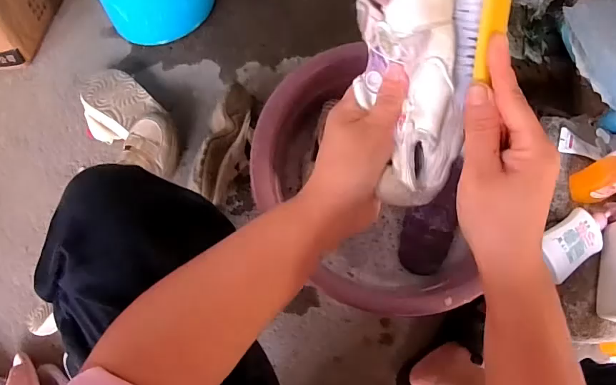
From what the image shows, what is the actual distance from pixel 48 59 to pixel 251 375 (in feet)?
2.939

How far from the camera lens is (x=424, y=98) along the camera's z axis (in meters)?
0.241

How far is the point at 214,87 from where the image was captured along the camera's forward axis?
2.761ft

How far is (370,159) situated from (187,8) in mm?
689

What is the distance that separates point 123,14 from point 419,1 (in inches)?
29.08

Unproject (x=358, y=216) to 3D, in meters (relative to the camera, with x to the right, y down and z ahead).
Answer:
(0.032, 0.015, 0.278)

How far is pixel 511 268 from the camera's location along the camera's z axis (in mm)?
225

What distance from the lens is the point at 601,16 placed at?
51.6 centimetres

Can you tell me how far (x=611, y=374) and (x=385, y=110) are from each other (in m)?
0.423

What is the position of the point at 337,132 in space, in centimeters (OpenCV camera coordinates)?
(1.8, -3.9, 28.5)

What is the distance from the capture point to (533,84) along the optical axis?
0.840 m

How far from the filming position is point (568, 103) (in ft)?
2.991

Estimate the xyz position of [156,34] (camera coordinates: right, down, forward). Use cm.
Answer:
(-32.2, -32.7, 83.4)

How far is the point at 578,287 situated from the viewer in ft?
1.923

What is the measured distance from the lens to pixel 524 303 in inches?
8.88

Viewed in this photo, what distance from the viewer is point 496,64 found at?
0.225 meters

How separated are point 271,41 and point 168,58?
0.226 metres
